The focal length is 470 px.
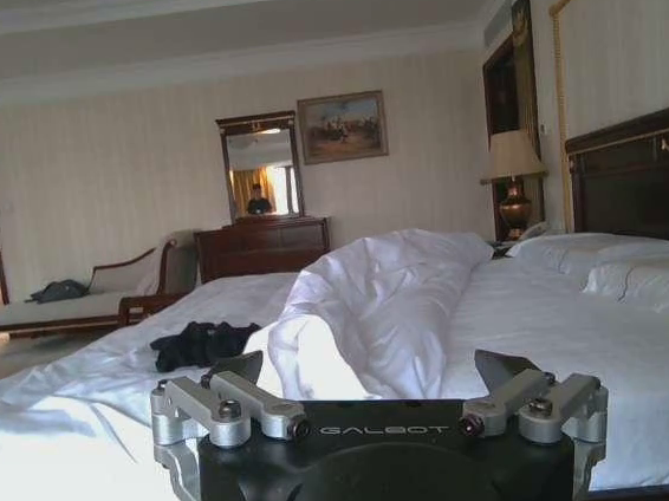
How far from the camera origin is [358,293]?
3.537 ft

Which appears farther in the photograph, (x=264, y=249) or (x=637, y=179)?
(x=264, y=249)

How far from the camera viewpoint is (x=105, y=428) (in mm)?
870

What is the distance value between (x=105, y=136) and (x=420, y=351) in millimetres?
4340

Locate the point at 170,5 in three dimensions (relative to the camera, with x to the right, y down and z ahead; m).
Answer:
(-1.143, -1.715, 3.274)

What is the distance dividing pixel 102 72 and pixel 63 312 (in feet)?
7.231

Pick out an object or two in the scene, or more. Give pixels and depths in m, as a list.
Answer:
- rumpled duvet (378, 307): 1.135 m
- shirt (202, 343): 1.093 m
- bed (579, 352): 0.994 m

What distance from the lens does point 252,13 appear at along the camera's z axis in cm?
348.8

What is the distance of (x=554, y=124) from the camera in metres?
2.792

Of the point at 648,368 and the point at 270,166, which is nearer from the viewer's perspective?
the point at 648,368

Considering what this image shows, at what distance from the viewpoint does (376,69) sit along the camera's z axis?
419.3 cm

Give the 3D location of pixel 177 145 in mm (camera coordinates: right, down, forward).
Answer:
(-1449, -969, 4353)

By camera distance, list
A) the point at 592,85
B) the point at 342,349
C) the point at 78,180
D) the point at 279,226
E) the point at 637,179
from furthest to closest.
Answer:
the point at 78,180, the point at 279,226, the point at 592,85, the point at 637,179, the point at 342,349

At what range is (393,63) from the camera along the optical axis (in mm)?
4179

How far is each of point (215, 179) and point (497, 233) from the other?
8.643 ft

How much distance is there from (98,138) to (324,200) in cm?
218.6

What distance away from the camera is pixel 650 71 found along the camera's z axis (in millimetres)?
1874

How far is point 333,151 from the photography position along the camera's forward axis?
4275mm
